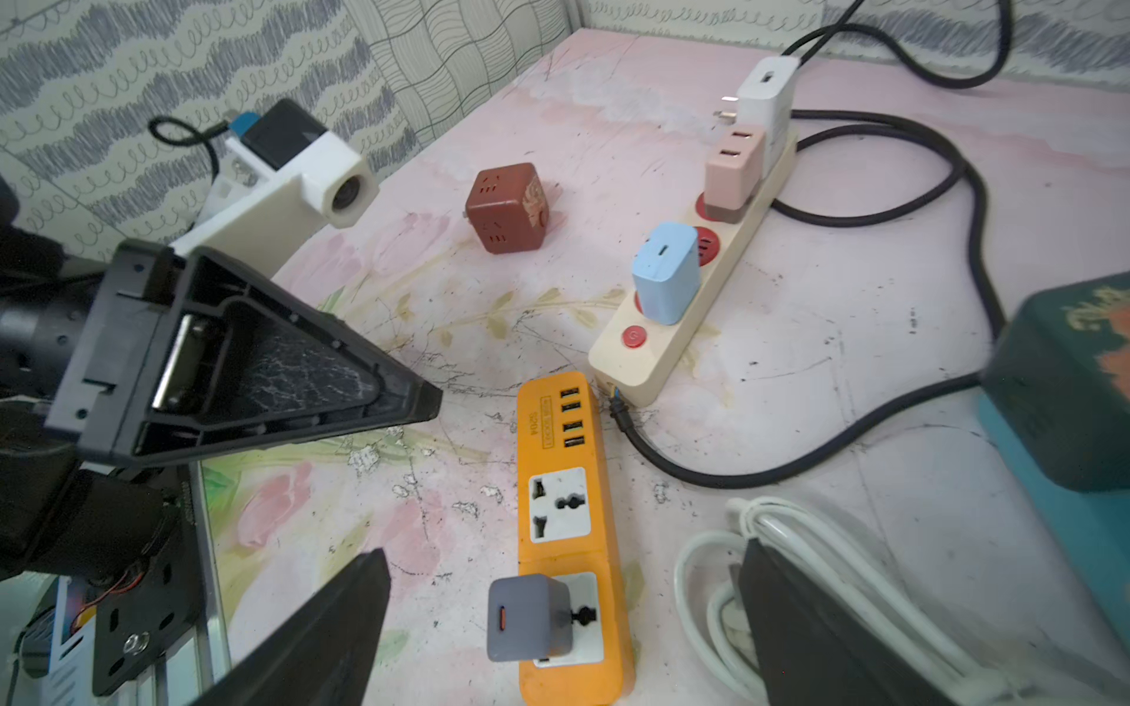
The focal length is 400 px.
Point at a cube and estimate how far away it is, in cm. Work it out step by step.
Position in the image: (508, 209)
Edges: (466, 216), (546, 203)
Size in pixels = √((546 - 466)² + (216 - 203)²) = 81 px
Real size ≈ 7.5 cm
Distance from the camera = focal length · real size / size in pixels = 400 · 7.5 / 81 = 37.0 cm
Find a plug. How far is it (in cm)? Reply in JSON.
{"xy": [665, 266], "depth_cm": 22.7}
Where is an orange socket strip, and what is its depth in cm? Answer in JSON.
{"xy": [559, 413], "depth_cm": 24.7}
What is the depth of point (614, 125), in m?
0.46
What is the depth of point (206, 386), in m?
0.13
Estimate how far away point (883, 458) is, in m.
0.21
